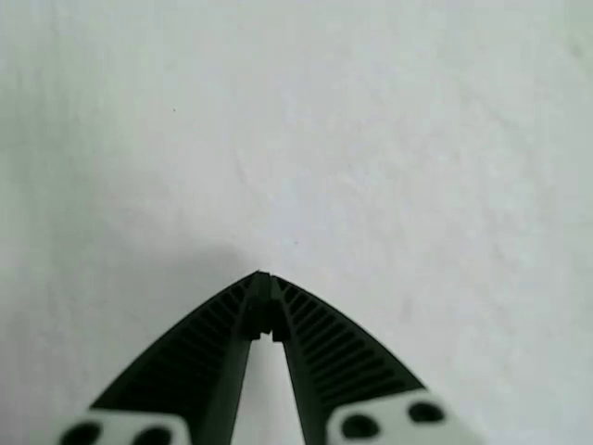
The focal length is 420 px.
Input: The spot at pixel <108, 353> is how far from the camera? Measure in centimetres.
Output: 15.0 cm
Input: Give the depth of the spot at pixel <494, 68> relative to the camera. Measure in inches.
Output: 5.7 in
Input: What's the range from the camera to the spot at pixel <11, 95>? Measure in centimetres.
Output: 16.1 cm
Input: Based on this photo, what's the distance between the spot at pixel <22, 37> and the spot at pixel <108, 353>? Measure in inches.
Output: 5.0 in
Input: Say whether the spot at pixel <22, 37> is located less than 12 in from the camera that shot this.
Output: Yep
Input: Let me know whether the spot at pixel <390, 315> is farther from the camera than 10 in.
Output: Nope
